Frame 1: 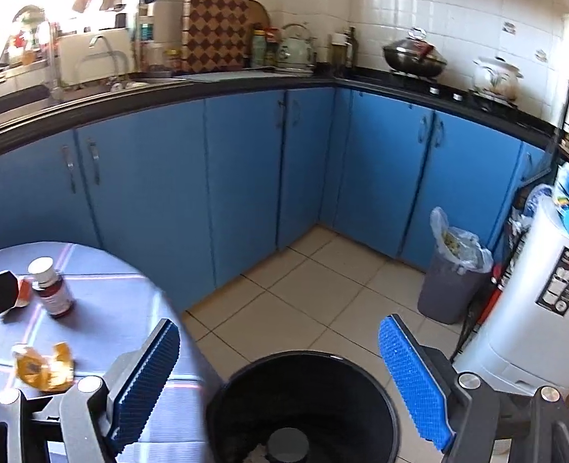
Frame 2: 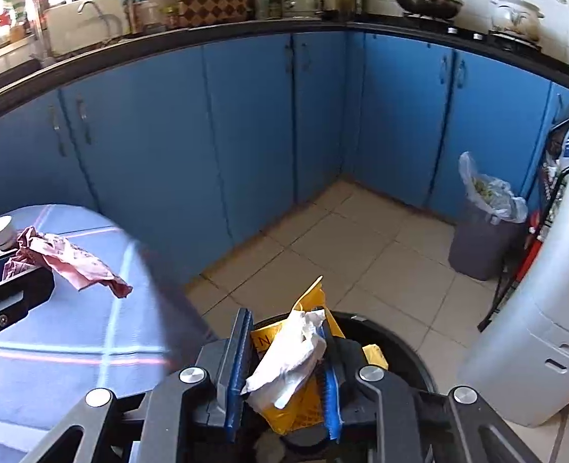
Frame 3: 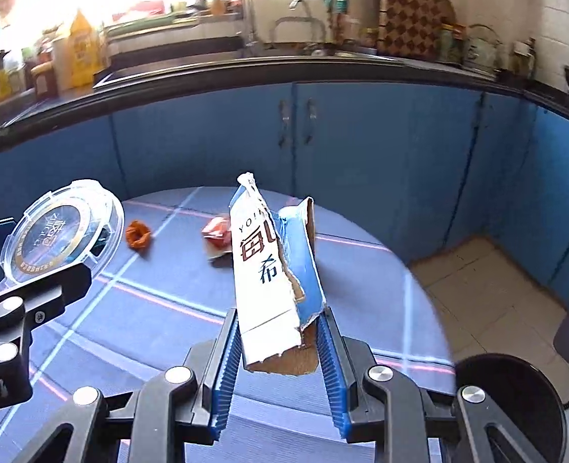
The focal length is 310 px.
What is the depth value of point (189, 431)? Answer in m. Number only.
0.062
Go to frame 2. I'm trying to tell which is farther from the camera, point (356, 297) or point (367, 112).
point (367, 112)
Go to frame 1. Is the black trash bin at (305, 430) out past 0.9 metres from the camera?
no
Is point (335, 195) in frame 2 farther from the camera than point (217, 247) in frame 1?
yes
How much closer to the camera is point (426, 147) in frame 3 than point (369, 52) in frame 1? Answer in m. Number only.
0.705
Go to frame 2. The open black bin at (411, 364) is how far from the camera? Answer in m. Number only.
0.258
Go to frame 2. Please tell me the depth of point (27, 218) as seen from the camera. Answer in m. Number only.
0.335
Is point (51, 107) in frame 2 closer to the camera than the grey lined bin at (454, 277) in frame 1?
yes
